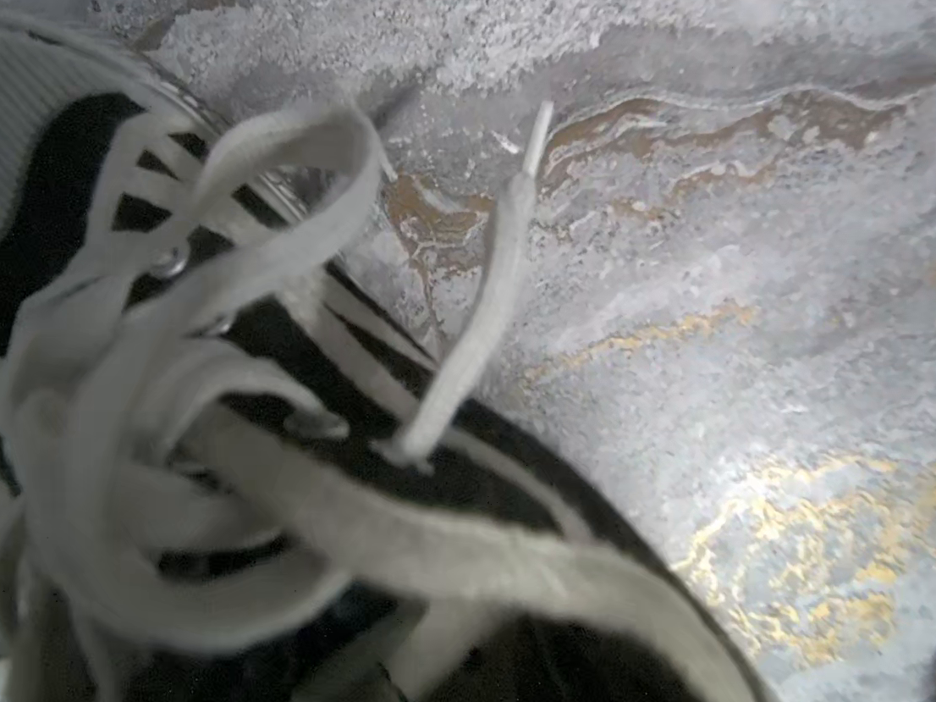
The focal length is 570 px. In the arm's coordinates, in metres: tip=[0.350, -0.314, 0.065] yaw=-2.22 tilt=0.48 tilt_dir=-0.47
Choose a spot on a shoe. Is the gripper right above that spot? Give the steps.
Shoe: pixel (275, 655)
Spot straight below the gripper: (424, 532)
Error right in the picture ≈ -0.020 m
Error up in the picture ≈ 0.003 m
Picture right, in the arm's axes = (cos(yaw), sin(yaw)) = (cos(-2.22), sin(-2.22)) = (-0.605, -0.797)
Picture up, in the arm's axes = (-sin(yaw), cos(yaw)) = (0.797, -0.605)
Move = error right × picture right + error up × picture up = -0.020 × (-0.605, -0.797) + 0.003 × (0.797, -0.605) = (0.014, 0.014) m
New position = tip + move = (0.350, -0.314) + (0.014, 0.014) = (0.364, -0.300) m
Distance to move = √(0.014² + 0.014²) = 0.01980 m
Lined up (within 0.02 m)? 0.01980 < 0.02, so yes
